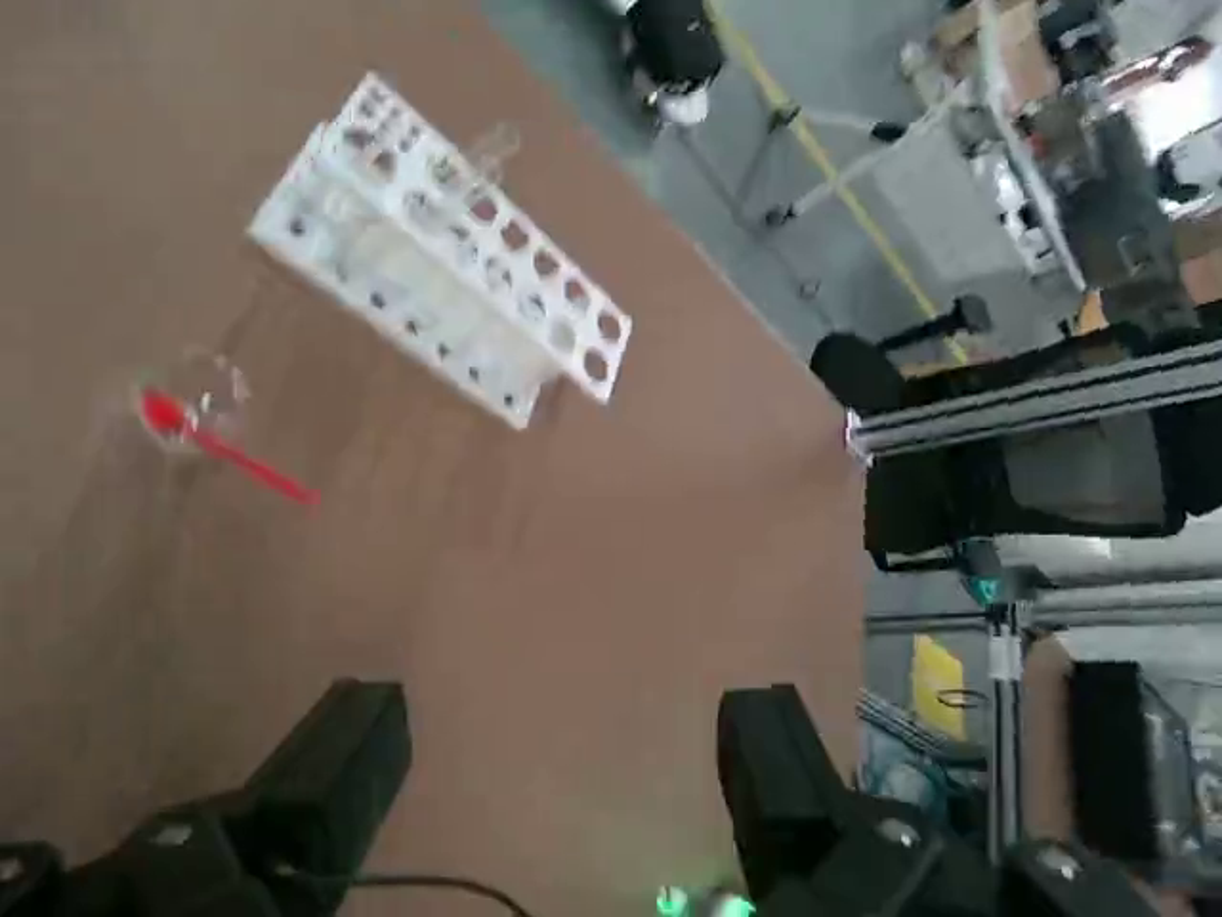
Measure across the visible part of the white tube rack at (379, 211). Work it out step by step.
Actual size ≈ 12.1 cm
Edge pixels: (391, 342), (514, 206)
Size in pixels = √((514 - 391)² + (342 - 206)²) = 183 px
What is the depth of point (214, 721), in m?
0.373
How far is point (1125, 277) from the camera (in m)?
2.351
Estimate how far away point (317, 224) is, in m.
0.454
